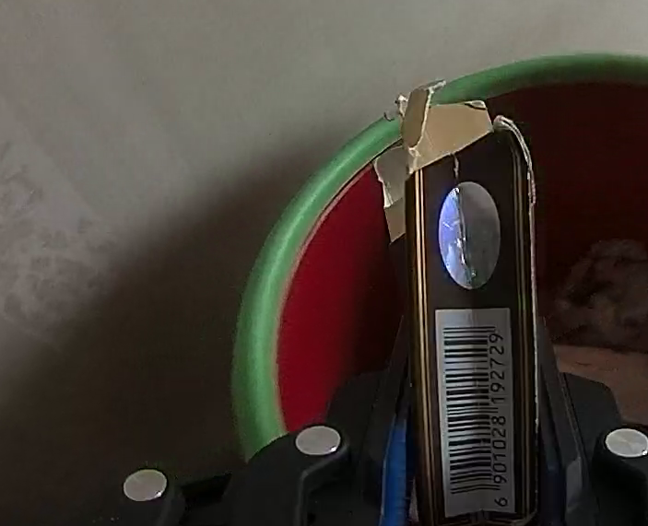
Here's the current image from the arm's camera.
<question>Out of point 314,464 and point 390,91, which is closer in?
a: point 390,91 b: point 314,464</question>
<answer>b</answer>
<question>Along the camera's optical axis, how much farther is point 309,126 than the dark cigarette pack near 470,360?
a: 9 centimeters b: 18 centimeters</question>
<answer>b</answer>
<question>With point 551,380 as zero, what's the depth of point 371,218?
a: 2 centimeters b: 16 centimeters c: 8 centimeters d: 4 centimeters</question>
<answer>b</answer>
